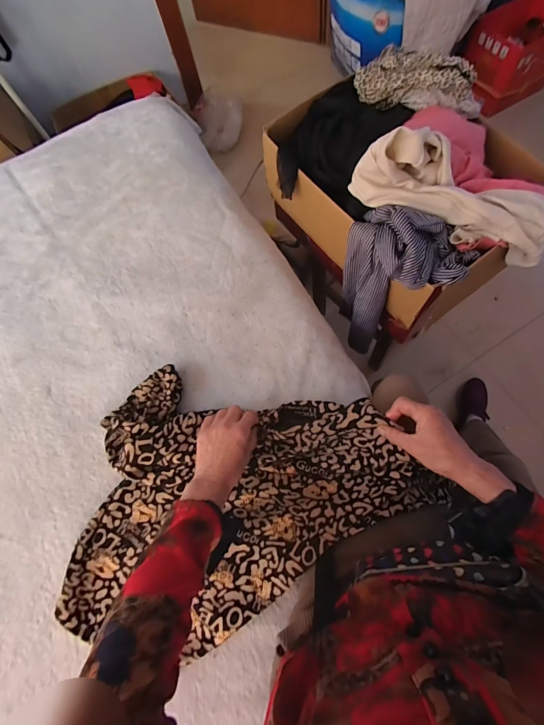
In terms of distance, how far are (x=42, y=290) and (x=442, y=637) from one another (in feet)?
2.557

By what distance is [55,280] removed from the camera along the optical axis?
0.664 metres

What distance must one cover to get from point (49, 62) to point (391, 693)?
6.012 ft

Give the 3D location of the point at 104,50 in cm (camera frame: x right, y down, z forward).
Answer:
(-62.4, -117.4, 125.8)

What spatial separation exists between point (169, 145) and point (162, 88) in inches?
33.38

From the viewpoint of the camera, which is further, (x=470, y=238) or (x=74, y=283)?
(x=74, y=283)

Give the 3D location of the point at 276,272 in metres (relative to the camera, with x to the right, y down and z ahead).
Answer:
(0.012, -0.175, 0.637)

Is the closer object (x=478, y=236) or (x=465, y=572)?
(x=465, y=572)

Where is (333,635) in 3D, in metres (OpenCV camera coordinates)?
(0.059, 0.252, 0.310)

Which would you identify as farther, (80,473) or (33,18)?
(33,18)

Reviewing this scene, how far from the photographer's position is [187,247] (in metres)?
0.664

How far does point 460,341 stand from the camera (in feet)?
3.759

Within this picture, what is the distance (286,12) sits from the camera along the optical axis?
1.539 meters

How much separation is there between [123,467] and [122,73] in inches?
62.33

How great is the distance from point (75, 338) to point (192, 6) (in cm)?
208.9

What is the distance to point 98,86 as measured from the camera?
4.102ft

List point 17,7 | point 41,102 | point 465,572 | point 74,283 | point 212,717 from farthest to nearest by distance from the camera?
1. point 41,102
2. point 17,7
3. point 74,283
4. point 212,717
5. point 465,572

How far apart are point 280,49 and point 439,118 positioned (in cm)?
175.8

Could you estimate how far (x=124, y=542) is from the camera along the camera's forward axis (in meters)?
0.505

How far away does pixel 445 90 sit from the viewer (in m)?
0.528

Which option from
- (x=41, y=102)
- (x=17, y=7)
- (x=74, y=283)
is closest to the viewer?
(x=74, y=283)

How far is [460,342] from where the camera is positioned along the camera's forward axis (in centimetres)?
114.6

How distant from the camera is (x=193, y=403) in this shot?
57.0 cm
